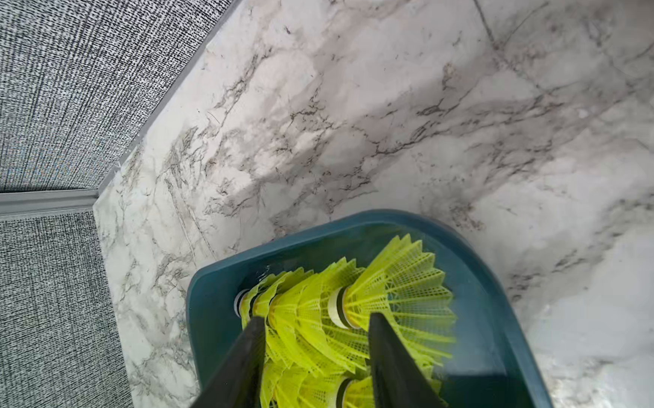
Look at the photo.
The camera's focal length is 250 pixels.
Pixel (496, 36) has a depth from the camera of 5.7 in.
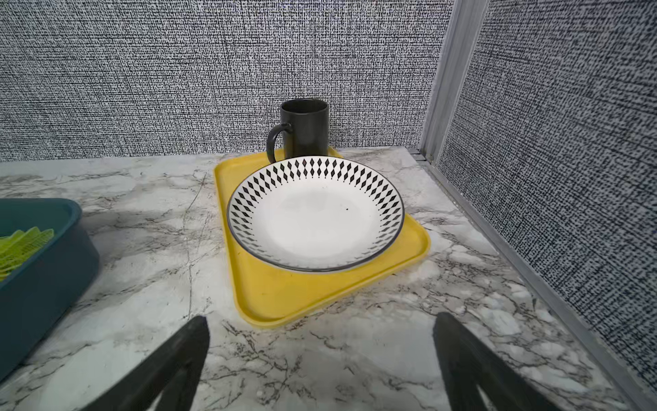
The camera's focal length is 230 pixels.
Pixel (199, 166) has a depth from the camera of 16.8 in.
